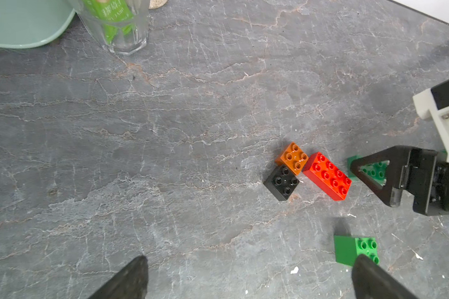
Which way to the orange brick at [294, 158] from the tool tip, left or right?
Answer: Going by the photo, right.
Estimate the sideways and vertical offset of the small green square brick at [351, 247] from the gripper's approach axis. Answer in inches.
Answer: Shift 5.0 in right and 5.4 in down.
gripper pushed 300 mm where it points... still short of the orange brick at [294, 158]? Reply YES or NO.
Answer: NO
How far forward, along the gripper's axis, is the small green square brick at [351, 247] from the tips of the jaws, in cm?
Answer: Roughly 11.9 cm.
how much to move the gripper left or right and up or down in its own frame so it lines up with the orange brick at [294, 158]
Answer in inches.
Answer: You'd move 2.4 in right and 2.2 in down.
